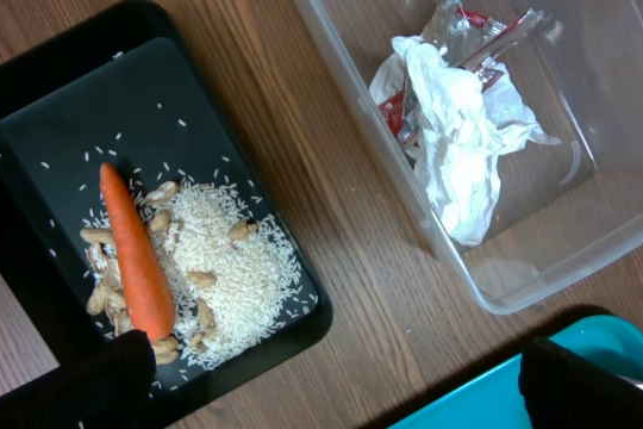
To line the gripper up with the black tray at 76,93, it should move 7.8 inches to the left and 1.1 inches up.
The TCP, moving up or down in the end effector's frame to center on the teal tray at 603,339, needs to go 6.7 inches down.
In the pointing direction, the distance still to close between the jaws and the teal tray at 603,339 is 7.2 inches.
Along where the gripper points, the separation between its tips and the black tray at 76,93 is 9.1 inches.
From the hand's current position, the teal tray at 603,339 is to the right.
